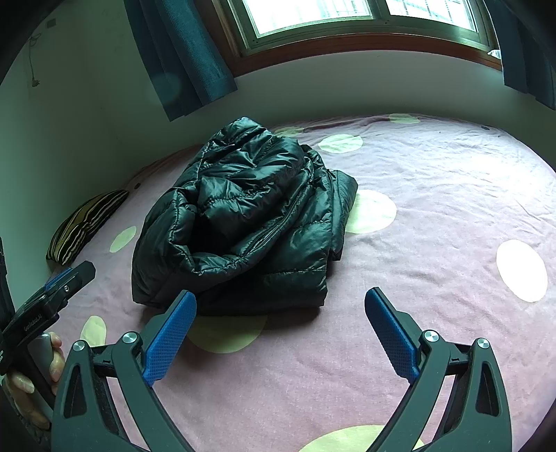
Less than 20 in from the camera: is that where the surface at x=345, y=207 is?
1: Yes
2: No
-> 1
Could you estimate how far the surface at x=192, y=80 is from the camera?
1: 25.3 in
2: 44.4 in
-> 1
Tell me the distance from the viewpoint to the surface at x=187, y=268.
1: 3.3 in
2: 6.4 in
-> 2
